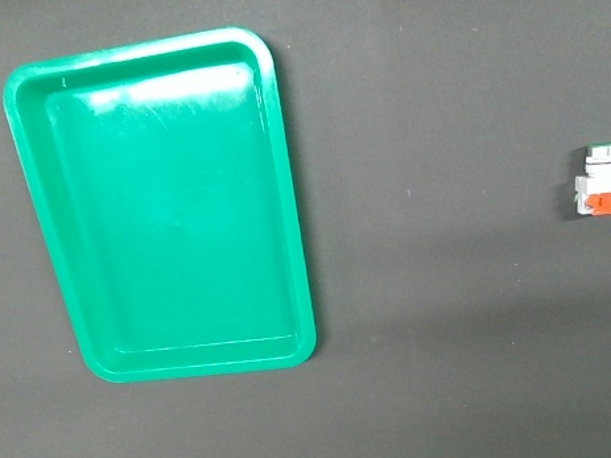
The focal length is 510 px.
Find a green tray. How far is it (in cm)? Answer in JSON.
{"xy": [152, 143], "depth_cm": 51.2}
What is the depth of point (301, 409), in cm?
60.0
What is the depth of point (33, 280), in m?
0.577
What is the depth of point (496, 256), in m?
0.518
